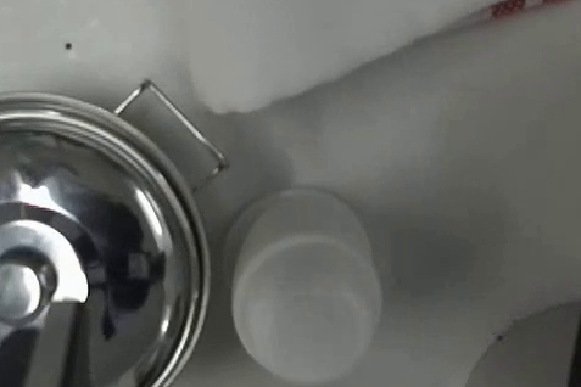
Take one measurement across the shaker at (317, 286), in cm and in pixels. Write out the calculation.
Real span ~ 3.7 cm
Endpoints: (229, 286), (381, 286)
Apparent span = 381 - 229 = 152 px
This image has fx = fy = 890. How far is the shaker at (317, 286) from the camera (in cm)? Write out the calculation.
Depth = focal length * real span / apparent span = 890 * 3.7 / 152 = 21.7 cm
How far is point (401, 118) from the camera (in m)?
0.27
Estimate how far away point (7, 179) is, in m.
0.24
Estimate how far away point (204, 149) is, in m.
0.27
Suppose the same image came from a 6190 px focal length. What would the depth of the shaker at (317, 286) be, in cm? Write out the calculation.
Depth = focal length * real span / apparent span = 6190 * 3.7 / 152 = 150.7 cm
